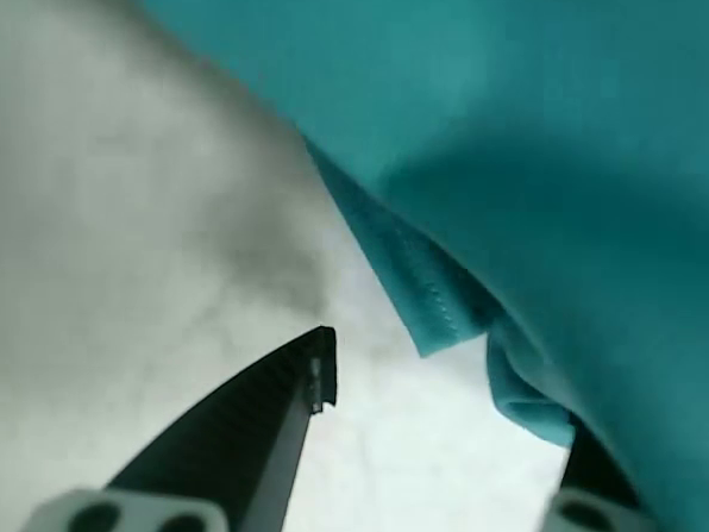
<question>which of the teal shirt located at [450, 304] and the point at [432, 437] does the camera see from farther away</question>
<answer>The point at [432, 437].</answer>
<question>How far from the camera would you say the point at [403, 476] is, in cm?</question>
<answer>15 cm.</answer>
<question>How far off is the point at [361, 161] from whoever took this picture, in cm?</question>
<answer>10 cm.</answer>
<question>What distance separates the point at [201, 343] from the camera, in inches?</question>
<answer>5 in.</answer>
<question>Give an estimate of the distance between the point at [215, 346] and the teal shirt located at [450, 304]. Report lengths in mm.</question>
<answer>60 mm.</answer>
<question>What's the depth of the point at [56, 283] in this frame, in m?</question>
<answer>0.13 m.</answer>
